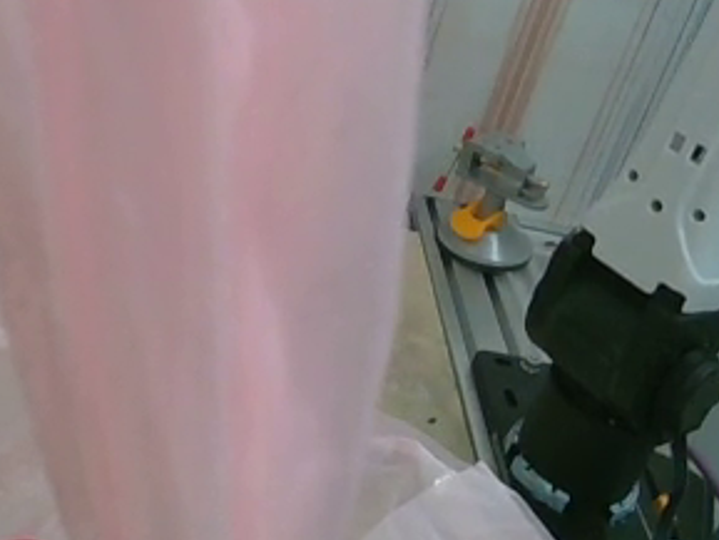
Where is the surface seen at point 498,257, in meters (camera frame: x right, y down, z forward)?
(0.100, -0.011, 0.750)

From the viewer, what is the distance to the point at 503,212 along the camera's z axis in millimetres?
761

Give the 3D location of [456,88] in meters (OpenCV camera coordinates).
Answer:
(0.075, -0.143, 0.775)

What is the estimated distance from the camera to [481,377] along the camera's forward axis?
0.631 metres

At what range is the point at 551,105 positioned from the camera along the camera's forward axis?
0.792 metres

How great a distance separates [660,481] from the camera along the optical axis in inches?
23.09

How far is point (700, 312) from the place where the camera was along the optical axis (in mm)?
473

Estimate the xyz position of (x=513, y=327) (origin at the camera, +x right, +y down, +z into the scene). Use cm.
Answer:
(10.2, 3.7, 70.0)

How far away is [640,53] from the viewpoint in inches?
30.60

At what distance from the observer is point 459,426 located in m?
0.595

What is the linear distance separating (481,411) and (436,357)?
1.96 inches

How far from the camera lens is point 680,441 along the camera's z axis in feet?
1.742

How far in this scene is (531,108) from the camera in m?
0.791
